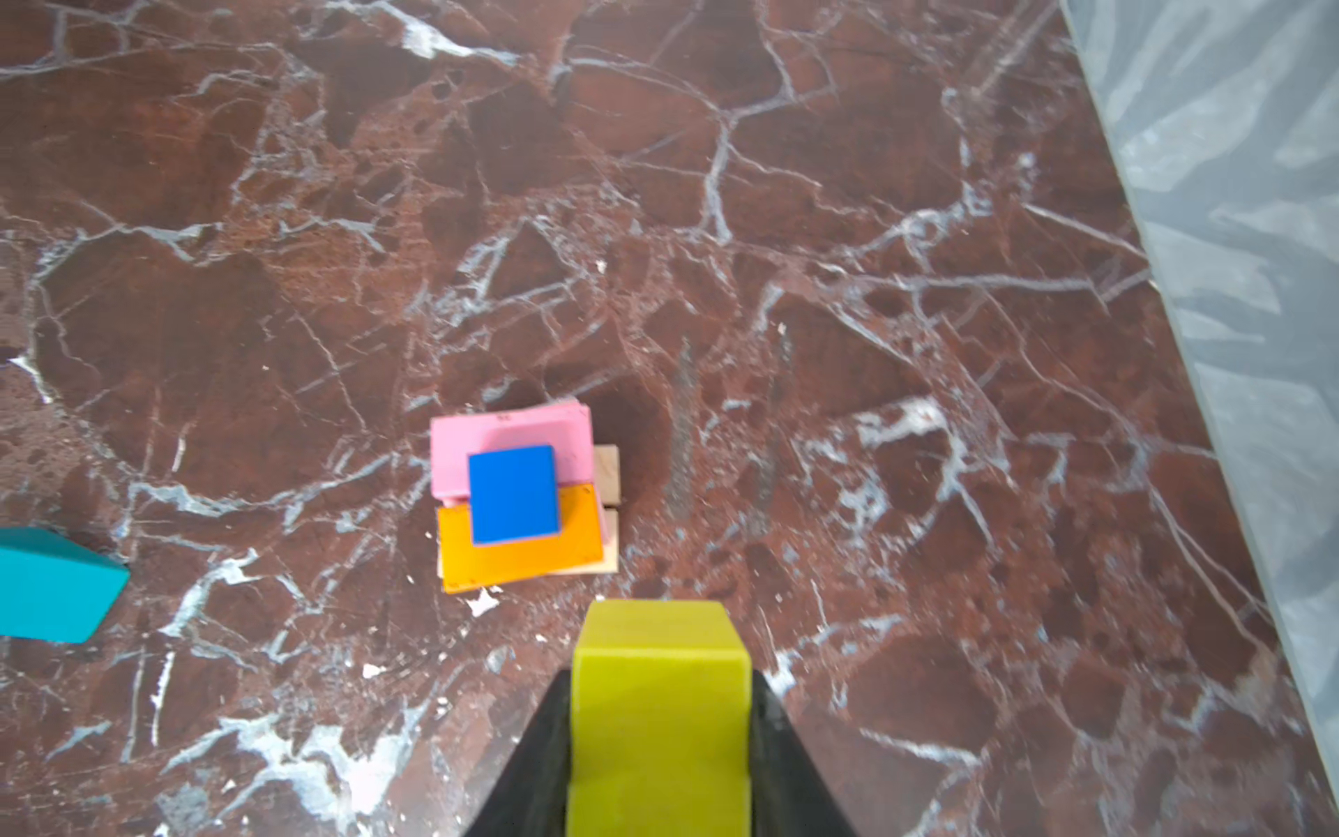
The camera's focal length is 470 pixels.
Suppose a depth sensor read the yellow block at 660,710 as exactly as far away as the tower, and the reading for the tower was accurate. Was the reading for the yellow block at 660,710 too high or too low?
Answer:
Too high
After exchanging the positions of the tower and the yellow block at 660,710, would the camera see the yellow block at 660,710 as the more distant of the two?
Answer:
Yes
